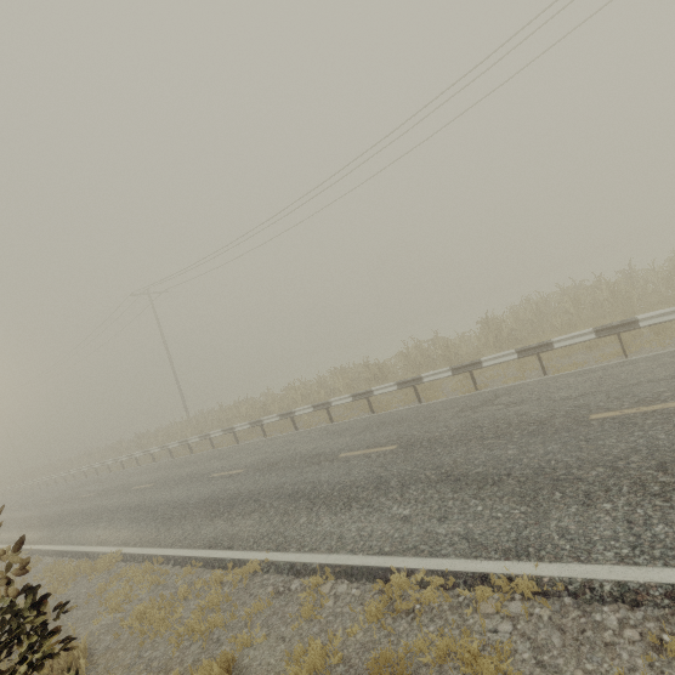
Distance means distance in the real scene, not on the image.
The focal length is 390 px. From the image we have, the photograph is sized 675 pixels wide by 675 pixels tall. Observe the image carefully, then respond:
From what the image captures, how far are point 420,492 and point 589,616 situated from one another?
3247 mm

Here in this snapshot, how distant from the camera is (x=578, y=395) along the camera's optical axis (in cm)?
783

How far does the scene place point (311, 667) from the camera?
4081 mm

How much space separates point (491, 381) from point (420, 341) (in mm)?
6148

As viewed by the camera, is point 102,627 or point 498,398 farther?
point 498,398

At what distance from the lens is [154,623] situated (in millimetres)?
6130

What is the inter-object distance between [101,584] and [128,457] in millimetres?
18685

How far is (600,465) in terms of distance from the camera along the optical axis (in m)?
5.16

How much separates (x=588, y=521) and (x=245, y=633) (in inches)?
180

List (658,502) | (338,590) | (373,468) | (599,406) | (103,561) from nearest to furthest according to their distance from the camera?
(658,502), (338,590), (599,406), (373,468), (103,561)

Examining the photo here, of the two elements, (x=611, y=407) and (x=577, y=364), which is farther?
(x=577, y=364)

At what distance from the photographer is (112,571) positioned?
9186mm

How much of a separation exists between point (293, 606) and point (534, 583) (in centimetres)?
324

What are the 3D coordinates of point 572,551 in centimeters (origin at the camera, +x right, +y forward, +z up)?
(253, 401, -232)

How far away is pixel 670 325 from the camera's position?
10394 millimetres

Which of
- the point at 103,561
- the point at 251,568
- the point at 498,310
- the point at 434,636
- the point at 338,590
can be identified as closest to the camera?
the point at 434,636

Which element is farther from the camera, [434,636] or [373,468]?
[373,468]

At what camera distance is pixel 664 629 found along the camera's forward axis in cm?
301

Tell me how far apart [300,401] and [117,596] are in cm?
1173

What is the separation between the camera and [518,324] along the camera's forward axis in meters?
16.3
